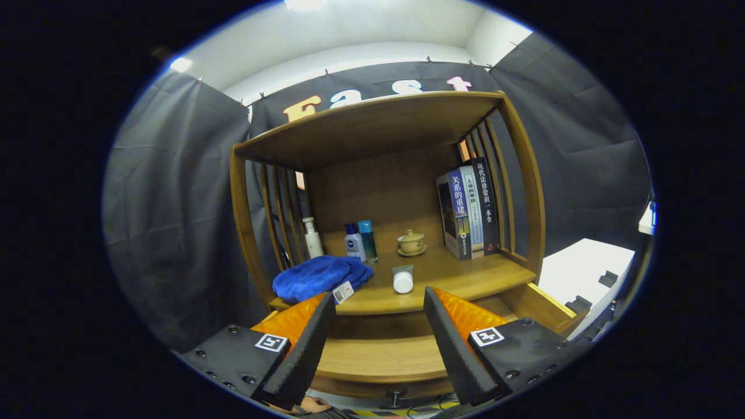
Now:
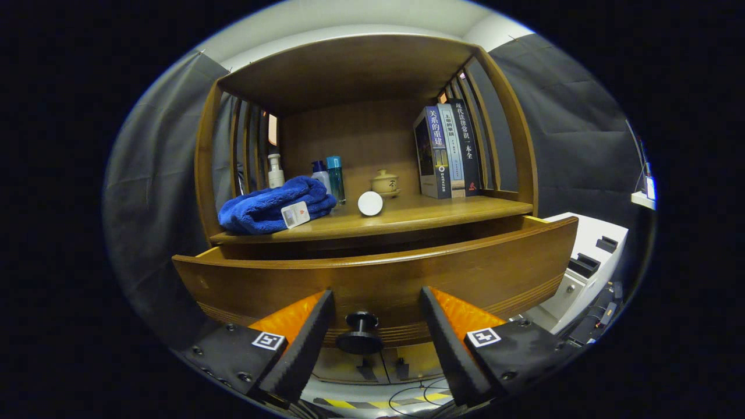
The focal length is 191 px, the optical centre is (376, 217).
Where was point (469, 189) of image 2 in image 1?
[488, 249]
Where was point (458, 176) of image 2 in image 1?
[478, 240]
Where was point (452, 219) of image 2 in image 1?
[470, 294]
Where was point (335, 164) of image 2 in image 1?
[367, 229]
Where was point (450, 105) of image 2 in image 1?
[472, 166]
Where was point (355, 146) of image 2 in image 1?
[382, 201]
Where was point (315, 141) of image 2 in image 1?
[344, 198]
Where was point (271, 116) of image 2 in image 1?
[297, 173]
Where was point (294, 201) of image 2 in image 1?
[341, 282]
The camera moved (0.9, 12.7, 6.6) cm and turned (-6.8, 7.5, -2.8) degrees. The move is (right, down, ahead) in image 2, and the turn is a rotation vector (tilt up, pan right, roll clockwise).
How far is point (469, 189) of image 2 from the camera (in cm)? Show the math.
Match in image 1: (488, 249)
Lens distortion: too large to triangulate
Estimated depth ≈ 39.3 cm
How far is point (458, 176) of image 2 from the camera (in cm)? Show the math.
Match in image 1: (478, 240)
Lens distortion: too large to triangulate
Estimated depth ≈ 38.7 cm
